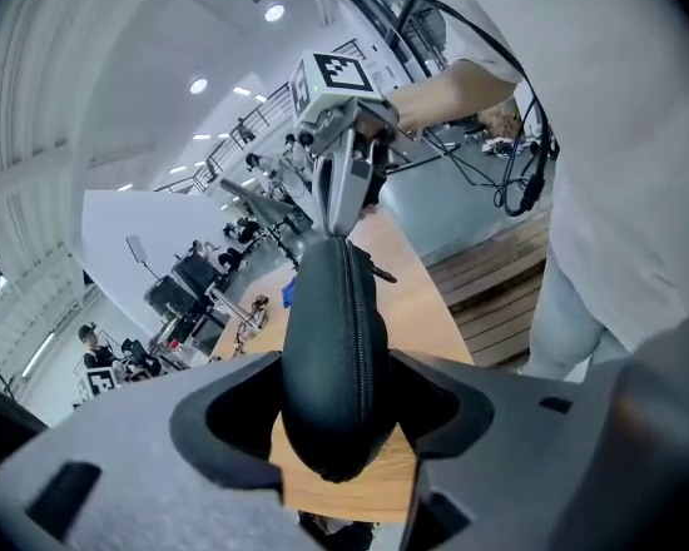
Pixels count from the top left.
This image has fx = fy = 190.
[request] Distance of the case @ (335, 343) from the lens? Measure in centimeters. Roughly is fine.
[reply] 9cm
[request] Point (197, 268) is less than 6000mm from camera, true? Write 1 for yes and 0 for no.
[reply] 1
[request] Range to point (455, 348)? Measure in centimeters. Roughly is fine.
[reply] 30cm
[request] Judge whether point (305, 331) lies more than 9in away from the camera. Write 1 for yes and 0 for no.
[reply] 0
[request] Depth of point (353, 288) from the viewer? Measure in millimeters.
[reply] 109mm
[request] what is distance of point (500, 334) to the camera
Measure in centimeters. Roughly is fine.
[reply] 75cm
